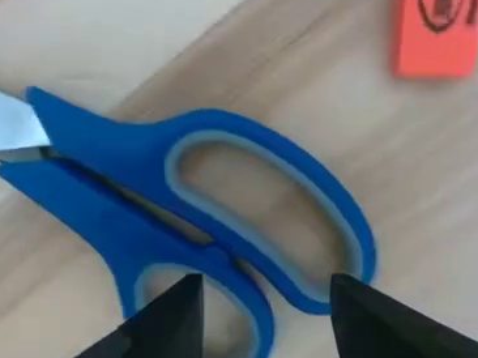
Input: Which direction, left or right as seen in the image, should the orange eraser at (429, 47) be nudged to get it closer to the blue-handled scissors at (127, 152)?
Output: Left.
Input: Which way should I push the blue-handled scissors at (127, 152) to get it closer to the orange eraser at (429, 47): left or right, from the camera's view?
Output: Right.
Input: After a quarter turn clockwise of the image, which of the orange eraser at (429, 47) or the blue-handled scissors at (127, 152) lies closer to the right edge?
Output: The orange eraser.
